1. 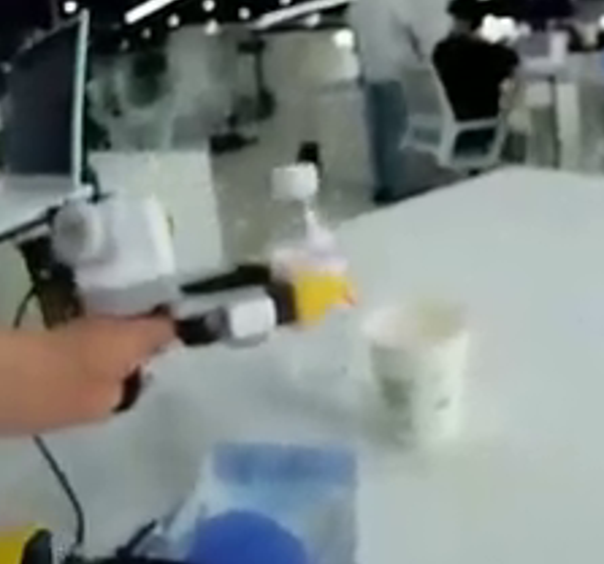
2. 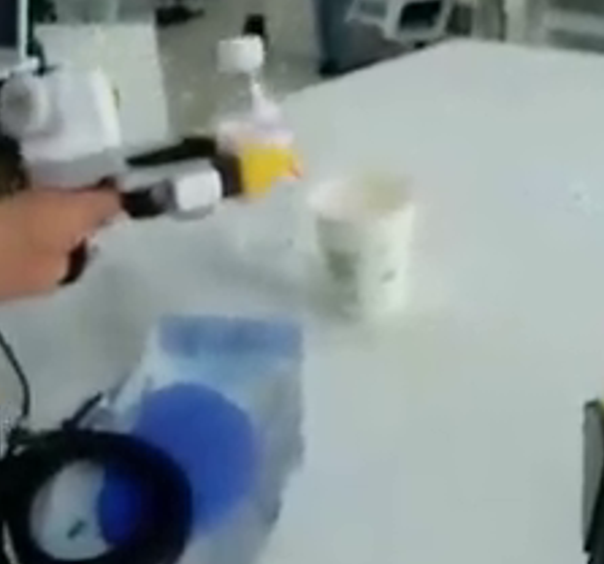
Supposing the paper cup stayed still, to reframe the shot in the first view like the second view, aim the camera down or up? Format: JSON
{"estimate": "down"}
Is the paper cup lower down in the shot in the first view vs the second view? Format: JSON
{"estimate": "yes"}
